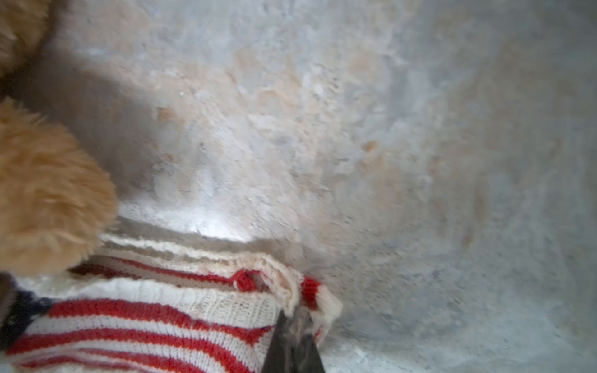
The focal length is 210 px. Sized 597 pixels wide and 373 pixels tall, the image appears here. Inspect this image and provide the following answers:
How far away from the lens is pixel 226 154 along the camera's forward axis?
0.096 m

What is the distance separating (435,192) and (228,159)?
0.295 ft

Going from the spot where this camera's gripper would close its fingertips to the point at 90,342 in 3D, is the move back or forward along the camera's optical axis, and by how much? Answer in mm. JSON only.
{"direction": "forward", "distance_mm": 19}

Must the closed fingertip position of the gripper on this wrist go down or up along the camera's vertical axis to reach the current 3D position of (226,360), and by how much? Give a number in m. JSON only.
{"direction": "down", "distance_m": 0.023}

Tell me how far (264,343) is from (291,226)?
0.176 feet

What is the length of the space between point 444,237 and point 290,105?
83mm

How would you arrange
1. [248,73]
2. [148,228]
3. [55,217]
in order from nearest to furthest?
[55,217]
[248,73]
[148,228]

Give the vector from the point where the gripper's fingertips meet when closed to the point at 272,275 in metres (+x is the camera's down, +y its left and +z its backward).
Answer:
(-0.019, 0.006, -0.002)

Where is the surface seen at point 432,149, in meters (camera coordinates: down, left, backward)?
(-0.019, -0.058, -0.083)

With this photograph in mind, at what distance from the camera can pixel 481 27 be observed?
0.244ft

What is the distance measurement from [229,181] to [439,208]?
0.091 metres

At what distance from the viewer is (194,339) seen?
106 millimetres

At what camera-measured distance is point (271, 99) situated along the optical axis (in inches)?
3.51

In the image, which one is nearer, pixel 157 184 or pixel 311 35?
pixel 311 35

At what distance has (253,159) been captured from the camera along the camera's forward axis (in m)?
0.095

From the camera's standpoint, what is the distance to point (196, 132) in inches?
3.80

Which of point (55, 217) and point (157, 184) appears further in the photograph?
point (157, 184)

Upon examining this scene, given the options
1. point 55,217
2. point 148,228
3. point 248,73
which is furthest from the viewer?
point 148,228

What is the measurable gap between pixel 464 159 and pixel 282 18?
0.089m

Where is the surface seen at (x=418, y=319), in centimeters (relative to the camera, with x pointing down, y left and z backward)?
(5.0, -6.0, -9.5)

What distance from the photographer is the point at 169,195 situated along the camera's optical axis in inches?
4.10

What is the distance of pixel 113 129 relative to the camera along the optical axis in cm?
10.2

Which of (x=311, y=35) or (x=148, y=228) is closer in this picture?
(x=311, y=35)

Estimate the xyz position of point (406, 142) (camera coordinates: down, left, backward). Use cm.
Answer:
(-2.2, -4.8, -8.4)

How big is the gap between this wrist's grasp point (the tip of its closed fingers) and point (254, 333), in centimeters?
1.8

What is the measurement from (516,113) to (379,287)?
0.267 ft

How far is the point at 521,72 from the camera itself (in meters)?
0.075
